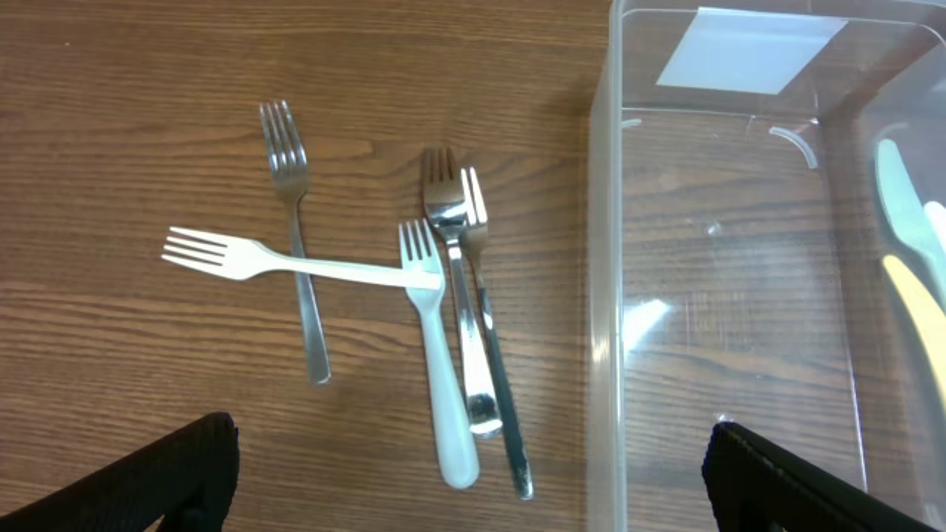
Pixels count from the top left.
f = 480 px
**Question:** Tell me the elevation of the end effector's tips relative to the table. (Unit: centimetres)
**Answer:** 19.8 cm

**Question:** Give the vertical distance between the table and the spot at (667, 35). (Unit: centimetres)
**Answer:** 7.2 cm

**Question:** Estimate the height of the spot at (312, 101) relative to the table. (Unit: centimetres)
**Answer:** 0.0 cm

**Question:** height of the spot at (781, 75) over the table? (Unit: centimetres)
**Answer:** 4.1 cm

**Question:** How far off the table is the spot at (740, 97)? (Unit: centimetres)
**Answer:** 1.8 cm

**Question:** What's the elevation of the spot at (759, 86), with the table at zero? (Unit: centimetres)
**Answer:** 2.9 cm

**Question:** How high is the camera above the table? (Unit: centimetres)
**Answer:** 29.9 cm

